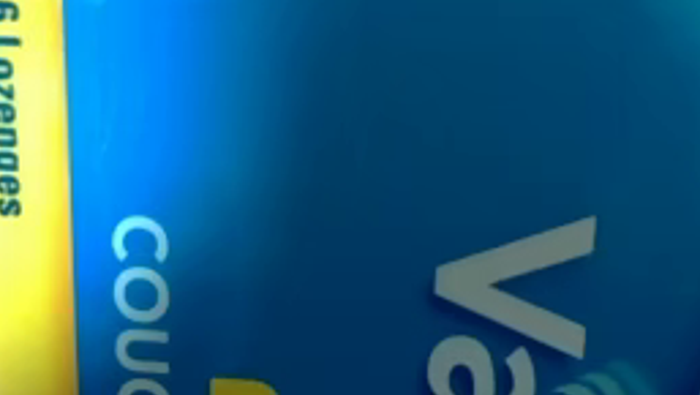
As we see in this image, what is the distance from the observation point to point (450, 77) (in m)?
0.06

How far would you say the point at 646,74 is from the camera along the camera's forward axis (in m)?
0.06

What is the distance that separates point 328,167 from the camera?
0.06 metres

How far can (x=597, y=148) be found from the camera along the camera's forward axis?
0.200 ft

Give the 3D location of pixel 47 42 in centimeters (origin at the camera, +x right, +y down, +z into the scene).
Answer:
(-2.1, -1.1, 6.2)

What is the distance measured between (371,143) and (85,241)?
0.073ft

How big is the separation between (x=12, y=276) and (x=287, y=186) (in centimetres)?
2.2

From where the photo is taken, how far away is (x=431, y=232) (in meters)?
0.06

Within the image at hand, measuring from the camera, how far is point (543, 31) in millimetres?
59

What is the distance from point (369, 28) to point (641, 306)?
0.092 feet

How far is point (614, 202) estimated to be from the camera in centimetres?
6.2

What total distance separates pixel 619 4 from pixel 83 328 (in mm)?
45

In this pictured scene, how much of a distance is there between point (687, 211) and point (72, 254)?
0.04 metres

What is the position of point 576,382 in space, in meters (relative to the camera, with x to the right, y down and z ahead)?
(0.017, 0.014, 0.065)

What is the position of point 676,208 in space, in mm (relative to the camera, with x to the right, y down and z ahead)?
(23, 1, 61)

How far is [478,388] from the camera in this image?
2.60 inches

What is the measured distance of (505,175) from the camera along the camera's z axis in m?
0.06
